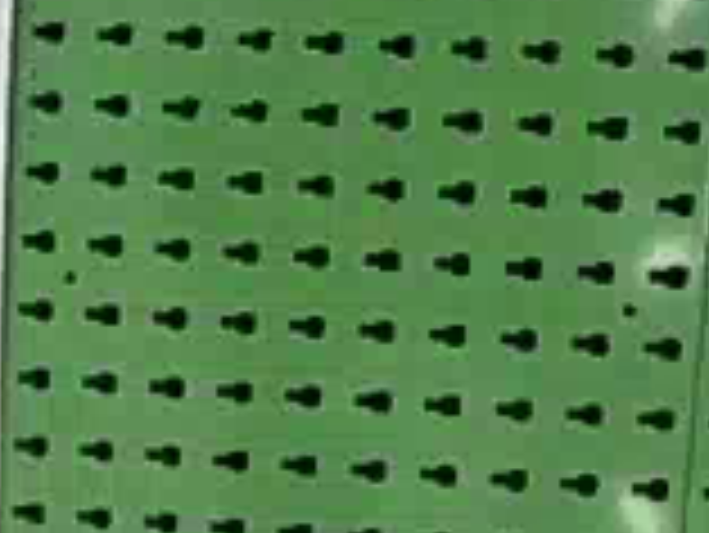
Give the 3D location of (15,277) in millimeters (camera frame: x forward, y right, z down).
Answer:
(706, -245, 9)

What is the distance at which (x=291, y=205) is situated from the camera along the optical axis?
0.70 meters

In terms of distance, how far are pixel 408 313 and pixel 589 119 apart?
0.596ft

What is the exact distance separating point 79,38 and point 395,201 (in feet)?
0.83

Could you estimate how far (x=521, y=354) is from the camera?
0.68 metres

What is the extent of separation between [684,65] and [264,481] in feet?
1.35

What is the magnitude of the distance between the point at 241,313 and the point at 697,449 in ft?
1.10

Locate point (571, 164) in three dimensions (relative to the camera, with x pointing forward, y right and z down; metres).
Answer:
(0.685, 0.149, -0.069)

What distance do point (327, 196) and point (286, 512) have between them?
228 millimetres

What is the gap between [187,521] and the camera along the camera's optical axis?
69.2 cm

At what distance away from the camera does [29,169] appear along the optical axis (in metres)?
0.71

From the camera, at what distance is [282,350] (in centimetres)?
69.3

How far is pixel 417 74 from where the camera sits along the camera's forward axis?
694 mm

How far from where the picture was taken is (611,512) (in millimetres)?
673

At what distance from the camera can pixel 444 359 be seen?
0.69 meters

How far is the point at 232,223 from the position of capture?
2.294 feet

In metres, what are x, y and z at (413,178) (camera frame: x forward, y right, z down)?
(0.692, 0.041, -0.060)

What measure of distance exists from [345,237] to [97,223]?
179 millimetres
